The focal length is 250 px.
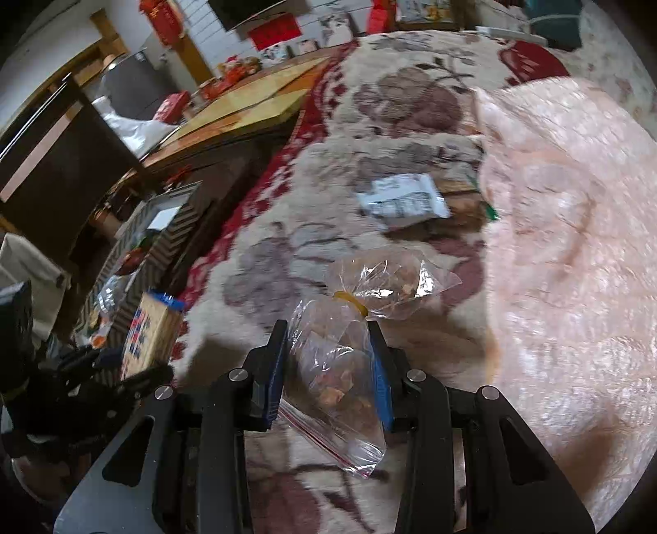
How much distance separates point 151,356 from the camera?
0.149 metres

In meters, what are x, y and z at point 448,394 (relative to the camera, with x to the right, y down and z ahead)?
(0.038, 0.039, 0.065)

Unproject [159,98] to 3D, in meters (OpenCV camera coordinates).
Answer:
(-1.785, -1.837, 1.821)

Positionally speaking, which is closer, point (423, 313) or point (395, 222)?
point (423, 313)

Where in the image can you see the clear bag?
(337, 370)

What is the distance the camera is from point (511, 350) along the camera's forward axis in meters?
0.115

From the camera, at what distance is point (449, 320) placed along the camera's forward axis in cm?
16.2

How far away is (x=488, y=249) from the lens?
179 millimetres

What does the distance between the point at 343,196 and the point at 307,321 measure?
186mm

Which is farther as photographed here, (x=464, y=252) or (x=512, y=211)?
(x=464, y=252)

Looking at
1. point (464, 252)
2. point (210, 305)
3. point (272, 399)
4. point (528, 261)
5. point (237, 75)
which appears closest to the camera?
point (272, 399)

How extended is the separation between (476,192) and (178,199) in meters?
0.452

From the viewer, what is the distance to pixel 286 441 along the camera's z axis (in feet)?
0.488

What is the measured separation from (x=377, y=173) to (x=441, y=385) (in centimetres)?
24.6

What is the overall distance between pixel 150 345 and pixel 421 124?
42.0 centimetres

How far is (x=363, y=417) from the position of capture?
8.7cm

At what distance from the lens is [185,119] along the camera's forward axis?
1.110 m

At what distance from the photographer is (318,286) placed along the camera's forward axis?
206mm
